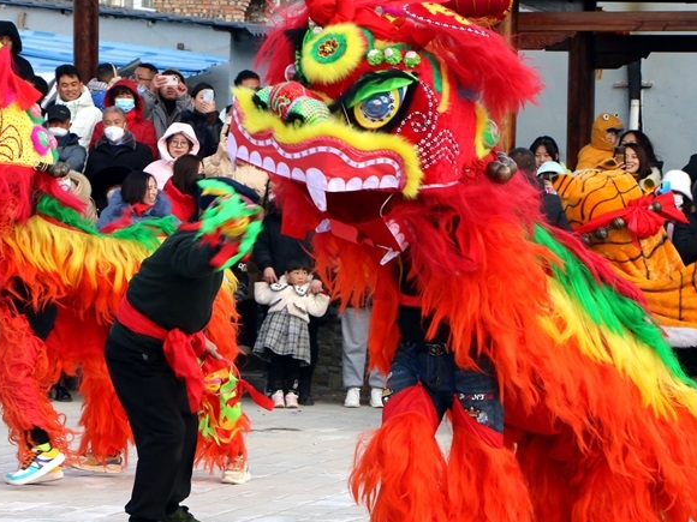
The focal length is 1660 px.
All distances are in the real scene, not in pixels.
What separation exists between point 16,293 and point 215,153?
12.6 ft

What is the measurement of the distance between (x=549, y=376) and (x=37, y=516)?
283 cm

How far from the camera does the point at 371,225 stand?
534 centimetres

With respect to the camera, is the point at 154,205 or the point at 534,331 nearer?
the point at 534,331

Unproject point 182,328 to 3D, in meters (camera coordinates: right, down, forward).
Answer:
(-0.66, 0.27, 6.53)

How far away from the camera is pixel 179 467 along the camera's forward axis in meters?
6.49

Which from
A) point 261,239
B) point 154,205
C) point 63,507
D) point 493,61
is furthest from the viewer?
point 261,239

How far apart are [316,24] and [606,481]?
1.76 m

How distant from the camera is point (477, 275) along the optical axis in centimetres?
526

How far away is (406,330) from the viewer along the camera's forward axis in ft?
18.0

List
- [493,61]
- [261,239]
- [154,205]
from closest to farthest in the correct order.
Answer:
[493,61] < [154,205] < [261,239]

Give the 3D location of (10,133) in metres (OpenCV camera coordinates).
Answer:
(-1.61, -0.61, 7.84)

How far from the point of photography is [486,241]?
17.3 feet

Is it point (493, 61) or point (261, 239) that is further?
point (261, 239)

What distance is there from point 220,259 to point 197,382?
25.4 inches

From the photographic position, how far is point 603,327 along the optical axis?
5606 millimetres

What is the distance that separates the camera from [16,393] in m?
7.75

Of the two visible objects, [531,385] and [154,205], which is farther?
[154,205]

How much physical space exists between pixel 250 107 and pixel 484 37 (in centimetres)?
77

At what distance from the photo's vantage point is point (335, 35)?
527 cm

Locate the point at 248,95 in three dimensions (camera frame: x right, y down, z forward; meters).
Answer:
(-0.32, -0.53, 5.30)

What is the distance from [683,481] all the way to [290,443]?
169 inches

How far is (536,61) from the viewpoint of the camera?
1716 cm
